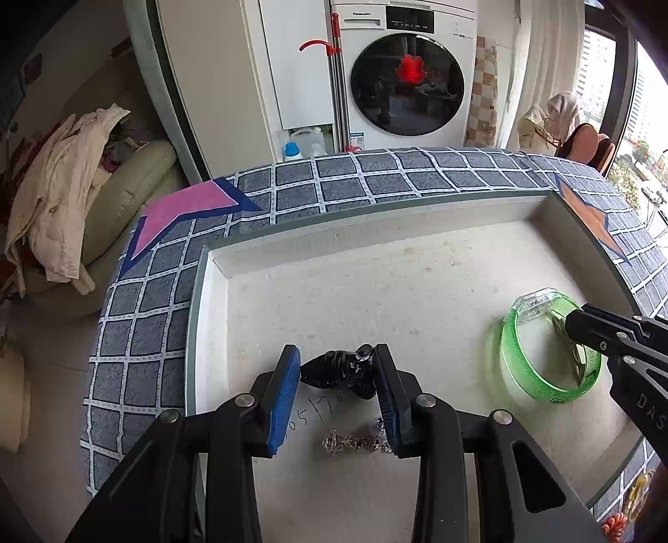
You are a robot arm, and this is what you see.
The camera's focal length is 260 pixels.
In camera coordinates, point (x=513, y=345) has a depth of 11.0 centimeters.
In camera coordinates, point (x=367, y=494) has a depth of 9.1 centimeters.
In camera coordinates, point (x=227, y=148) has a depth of 74.2 centimeters.
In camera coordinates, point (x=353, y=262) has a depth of 17.0 centimeters.
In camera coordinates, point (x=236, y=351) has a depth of 14.2 centimeters.
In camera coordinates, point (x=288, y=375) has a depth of 9.3 centimeters.
